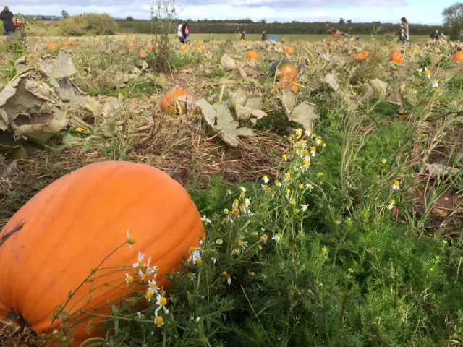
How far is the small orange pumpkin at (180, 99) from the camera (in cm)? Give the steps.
Opposite edges: (161, 108), (199, 109)
Real size ≈ 37.9 cm
Size in pixels = √((199 − 161)² + (109 − 108)²) = 38 px
Focal length ≈ 370 px
Distance = focal length × real size ÷ size in pixels = 370 × 37.9 ÷ 38 = 369.0 cm
